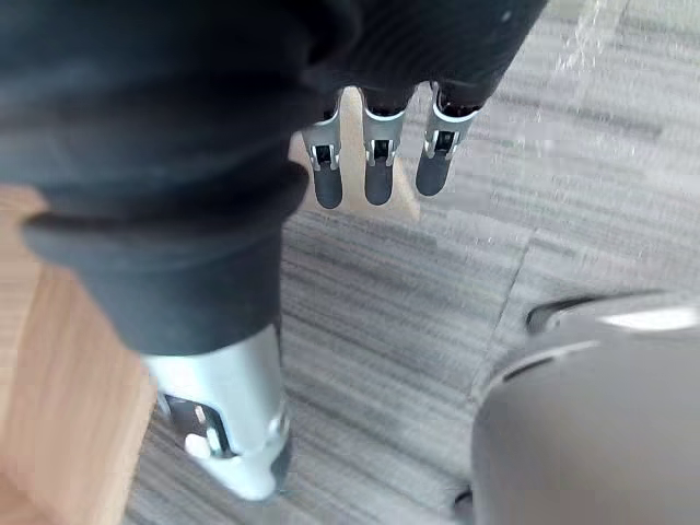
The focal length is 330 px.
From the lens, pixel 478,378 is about 52.9 cm away.
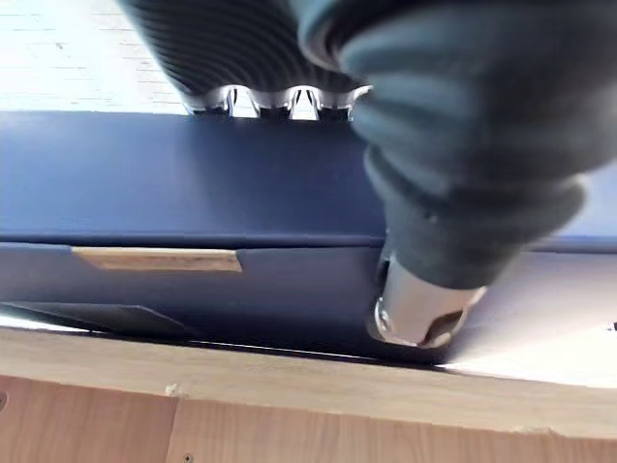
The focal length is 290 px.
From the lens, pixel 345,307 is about 9.9 cm away.
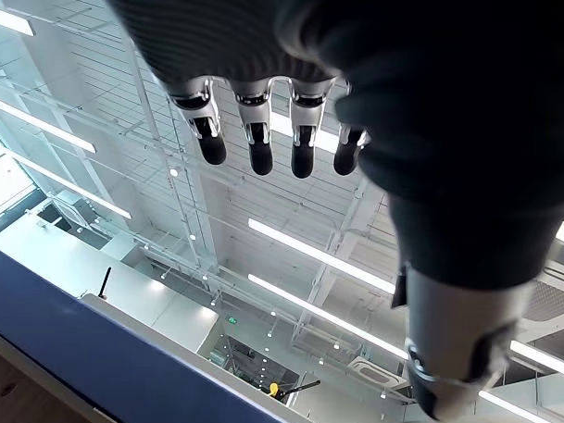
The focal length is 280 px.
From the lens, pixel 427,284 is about 4.9 cm away.
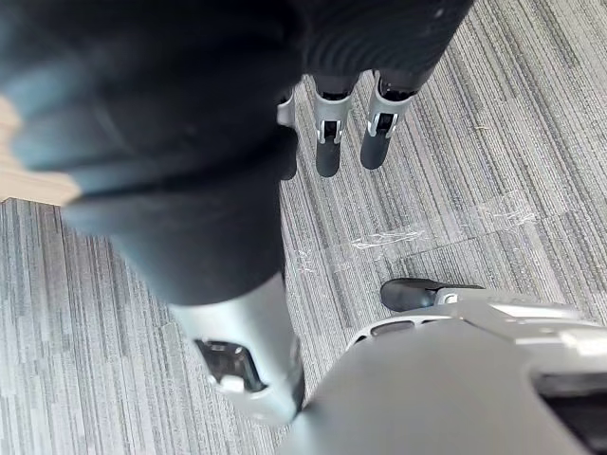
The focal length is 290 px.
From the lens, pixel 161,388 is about 74.5 cm away.
